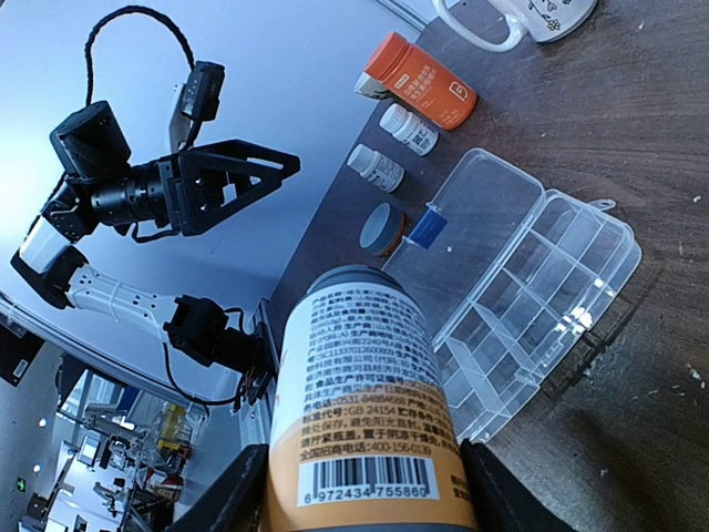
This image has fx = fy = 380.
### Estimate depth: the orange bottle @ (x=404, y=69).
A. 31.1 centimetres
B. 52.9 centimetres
A.

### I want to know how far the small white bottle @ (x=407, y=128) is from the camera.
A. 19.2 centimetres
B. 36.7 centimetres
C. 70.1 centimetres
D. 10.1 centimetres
B.

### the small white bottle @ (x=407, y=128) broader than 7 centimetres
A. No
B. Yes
A.

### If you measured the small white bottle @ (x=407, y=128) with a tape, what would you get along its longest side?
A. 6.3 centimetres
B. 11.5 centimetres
A.

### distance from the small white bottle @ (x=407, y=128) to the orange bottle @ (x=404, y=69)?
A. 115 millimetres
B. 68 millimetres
B.

